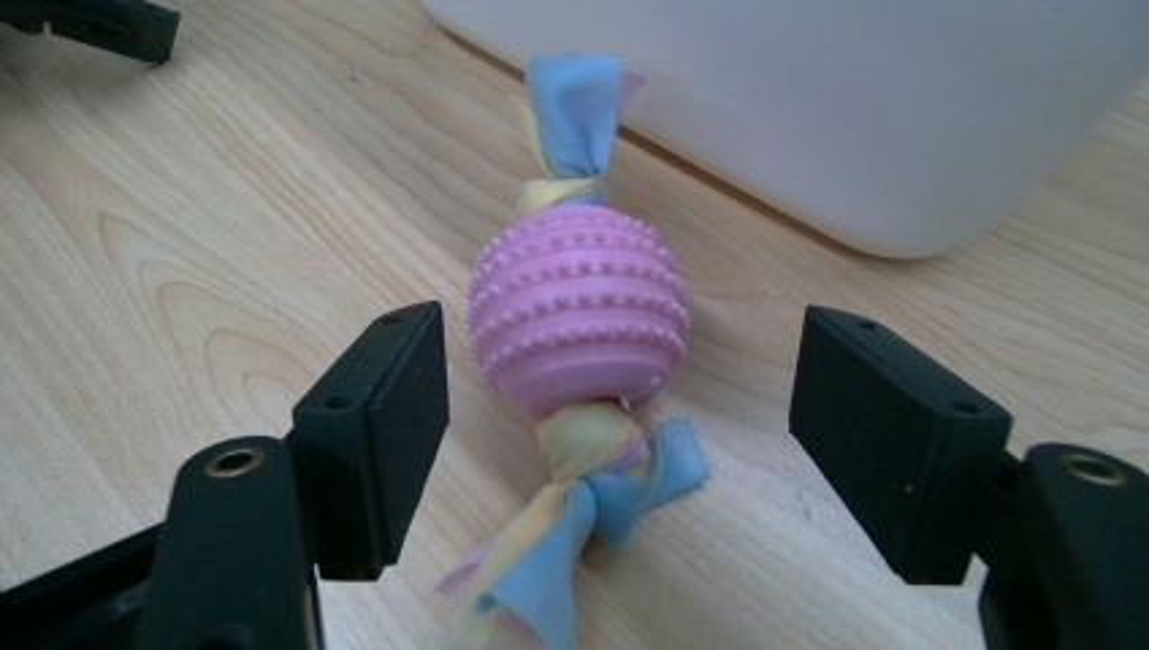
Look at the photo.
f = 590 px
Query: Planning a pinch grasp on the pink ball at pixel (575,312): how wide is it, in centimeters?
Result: 5.2 cm
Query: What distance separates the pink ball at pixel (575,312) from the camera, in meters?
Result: 0.129 m
